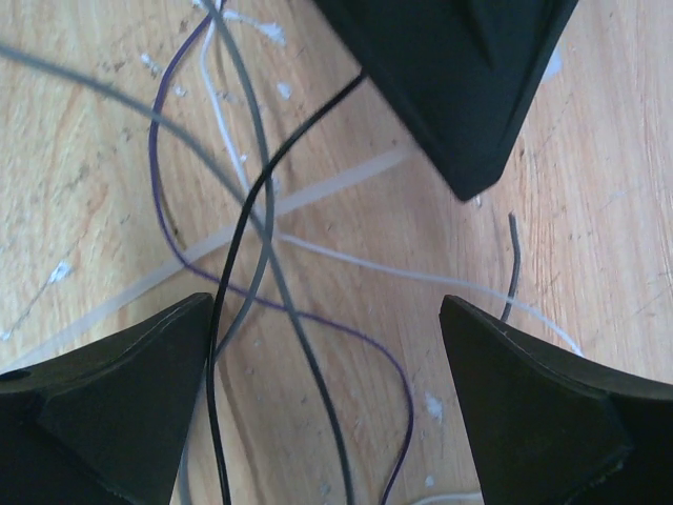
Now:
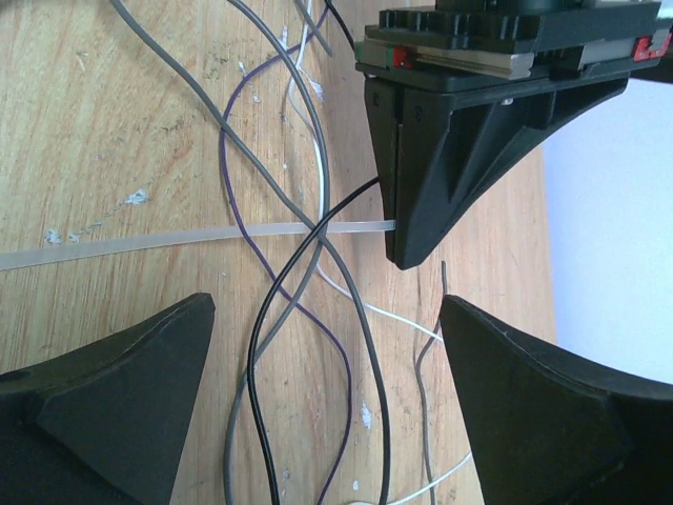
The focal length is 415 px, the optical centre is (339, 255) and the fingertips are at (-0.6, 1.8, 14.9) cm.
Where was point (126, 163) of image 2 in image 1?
[36, 241]
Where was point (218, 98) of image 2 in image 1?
[125, 116]
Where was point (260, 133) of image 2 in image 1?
[195, 132]
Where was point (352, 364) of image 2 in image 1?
[401, 356]
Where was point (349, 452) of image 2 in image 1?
[414, 449]
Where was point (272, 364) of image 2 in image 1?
[280, 386]
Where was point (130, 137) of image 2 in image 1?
[31, 212]
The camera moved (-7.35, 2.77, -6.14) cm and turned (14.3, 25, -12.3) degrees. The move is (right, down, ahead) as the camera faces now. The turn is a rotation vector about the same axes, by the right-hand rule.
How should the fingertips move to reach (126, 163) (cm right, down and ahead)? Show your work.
Match in image 1: (36, 241)
Lens distortion: small
With the camera's turn undone = (36, 241) rotated by (-14.3, -25, 12.3) degrees = (-406, 236)
Shift in x = -406 - 126 = -532 px
Pixels from centre = -406 - 339 = -745 px
Depth = (focal length × move right - pixels from centre × move ahead) / shift = (415 × (-7.35) - (-745) × (-6.14)) / (-532) = (-3050.25 - 4574.3) / (-532) = -7624.55 / (-532) = 14.3 cm
Right of the camera = (x - centre x) × depth / focal length = (126 - 339) × 14.3 / 415 = -7.3 cm
Down from the camera = (y - centre y) × depth / focal length = (163 - 255) × 14.3 / 415 = -3.2 cm
From the fingertips = (right, down, depth) - fingertips = (-7.3, -3.2, 14.3) - (-0.6, 1.8, 14.9) = (-6.7, -5.0, -0.6) cm
Would the fingertips close on that exact spot? no
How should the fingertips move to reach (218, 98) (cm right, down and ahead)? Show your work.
Match in image 1: (125, 116)
Lens distortion: small
With the camera's turn undone = (125, 116) rotated by (-14.3, -25, 12.3) degrees = (-117, 116)
Shift in x = -117 - 218 = -335 px
Pixels from centre = -117 - 339 = -456 px
Depth = (focal length × move right - pixels from centre × move ahead) / shift = (415 × (-7.35) - (-456) × (-6.14)) / (-335) = (-3050.25 - 2799.84) / (-335) = -5850.09 / (-335) = 17.5 cm
Right of the camera = (x - centre x) × depth / focal length = (218 - 339) × 17.5 / 415 = -5.1 cm
Down from the camera = (y - centre y) × depth / focal length = (98 - 255) × 17.5 / 415 = -6.6 cm
From the fingertips = (right, down, depth) - fingertips = (-5.1, -6.6, 17.5) - (-0.6, 1.8, 14.9) = (-4.5, -8.4, 2.6) cm
Would the fingertips close on that exact spot? no
